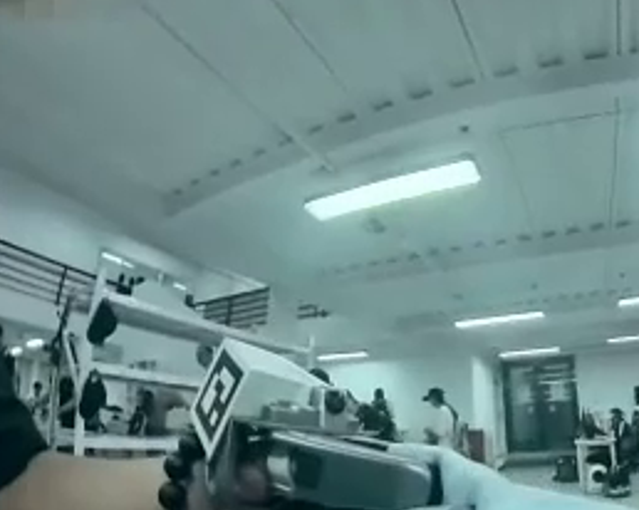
- Find the distance between pixel <461, 82> and the camera.
- 6.3 feet.
- Estimate the distance from the camera to pixel <387, 199>.
- 7.9 feet.
- Is pixel <385, 137> less than 12 feet away from where the picture was taken? True or false?
- True.
- Pick the nearer of pixel <288, 305> and pixel <340, 399>.
- Pixel <340, 399>.
- What's the camera depth reading for pixel <169, 164>?
- 9.9 feet.
- How far does pixel <531, 149> lie from the point of view of this shot?
- 7.2 feet.
- If you measured straight from pixel <169, 164> to pixel <461, 82> with a ruler, what would you get?
- 7.0 feet.
